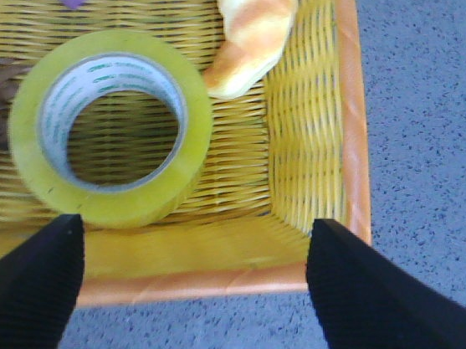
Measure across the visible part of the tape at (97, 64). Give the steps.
Actual span: about 10.9 cm
Edges: (19, 92), (203, 159)
Span in the image = sqrt((203 - 19)^2 + (159 - 92)^2) = 196 px
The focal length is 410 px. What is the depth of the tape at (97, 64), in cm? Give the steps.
Distance from the camera = focal length * actual span / span in the image = 410 * 10.9 / 196 = 22.8 cm
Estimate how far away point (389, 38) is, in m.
0.311
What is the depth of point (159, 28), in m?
0.293
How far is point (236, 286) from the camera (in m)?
0.191
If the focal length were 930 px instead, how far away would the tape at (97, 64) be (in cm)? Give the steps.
Distance from the camera = focal length * actual span / span in the image = 930 * 10.9 / 196 = 51.7 cm
